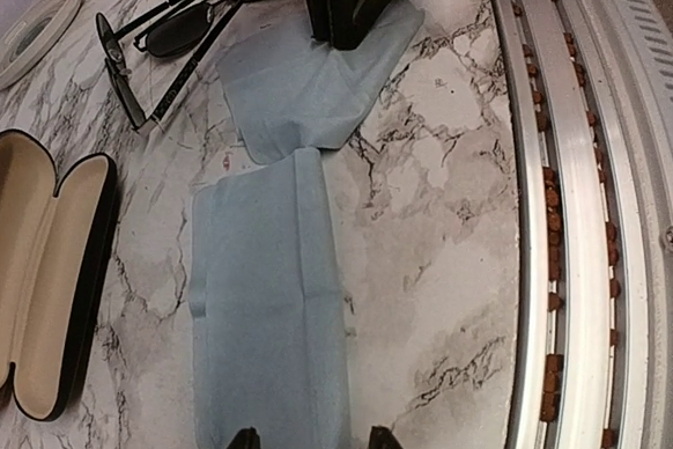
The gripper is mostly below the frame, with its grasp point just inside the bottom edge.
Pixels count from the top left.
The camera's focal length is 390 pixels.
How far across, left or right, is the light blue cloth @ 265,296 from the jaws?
Left by 2.1 centimeters
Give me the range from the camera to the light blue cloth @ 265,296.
16.8 centimeters
